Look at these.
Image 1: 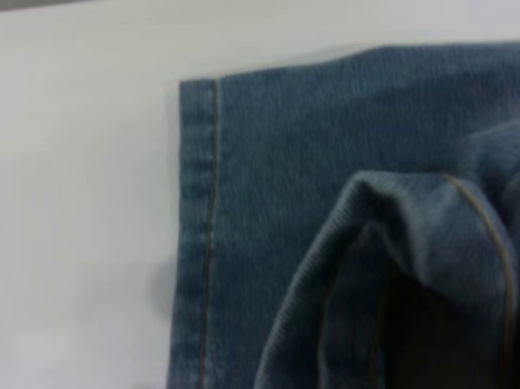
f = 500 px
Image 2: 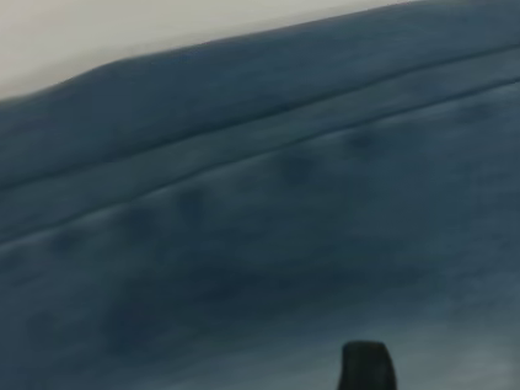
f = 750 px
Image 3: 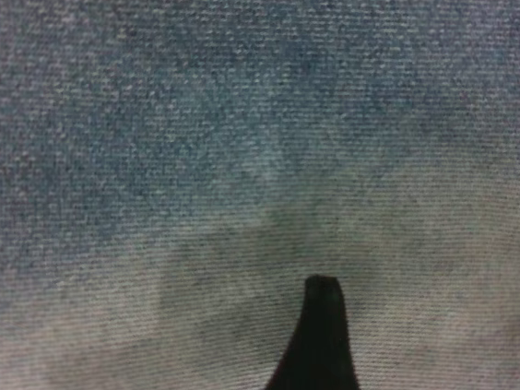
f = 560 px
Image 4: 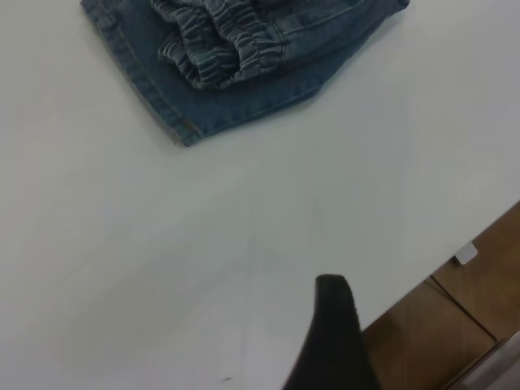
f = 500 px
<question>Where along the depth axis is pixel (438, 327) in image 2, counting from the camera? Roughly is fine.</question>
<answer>222 mm, roughly.</answer>
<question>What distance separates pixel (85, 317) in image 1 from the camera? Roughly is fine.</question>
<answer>That's 198 mm.</answer>
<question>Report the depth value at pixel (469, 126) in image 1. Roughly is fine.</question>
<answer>The depth is 206 mm.</answer>
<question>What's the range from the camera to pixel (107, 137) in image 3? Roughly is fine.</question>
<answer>That's 121 mm.</answer>
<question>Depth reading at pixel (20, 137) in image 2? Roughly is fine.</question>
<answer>Maybe 238 mm.</answer>
